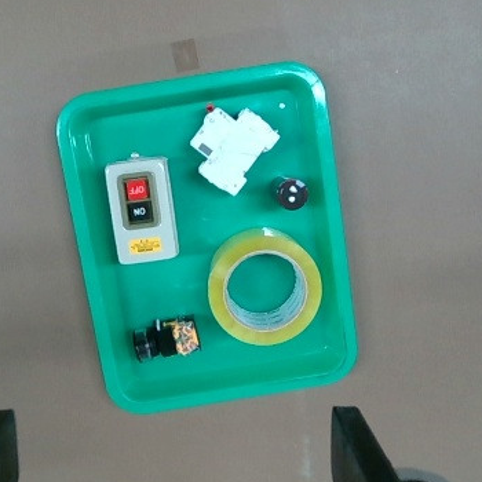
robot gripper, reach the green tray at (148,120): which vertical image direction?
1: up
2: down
1: up
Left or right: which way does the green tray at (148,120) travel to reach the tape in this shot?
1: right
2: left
1: right
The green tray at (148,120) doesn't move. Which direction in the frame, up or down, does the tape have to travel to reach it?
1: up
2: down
1: up
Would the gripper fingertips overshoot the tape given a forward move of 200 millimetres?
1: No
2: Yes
1: No
